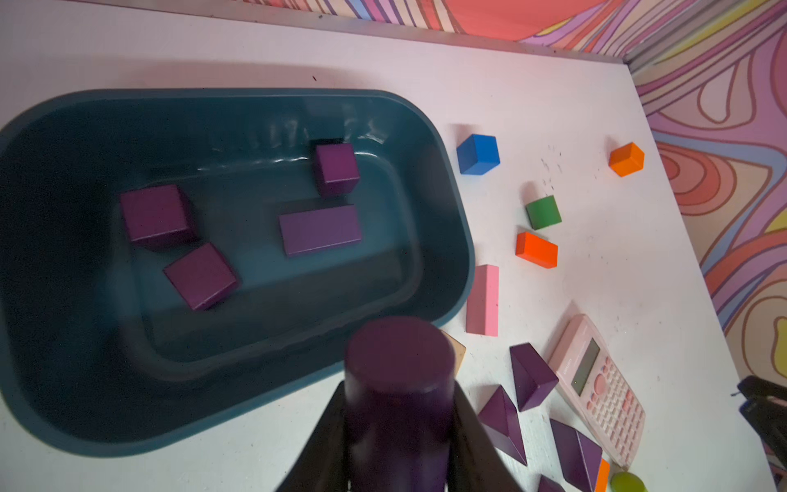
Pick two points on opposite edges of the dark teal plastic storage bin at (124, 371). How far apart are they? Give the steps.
True size ≈ 16.4 cm
Edge pixels: (235, 90), (237, 414)
Size in the image = √((237 − 235)² + (414 − 90)²) = 324 px
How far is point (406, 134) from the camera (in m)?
0.233
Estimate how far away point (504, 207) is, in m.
0.313
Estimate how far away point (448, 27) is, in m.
0.353
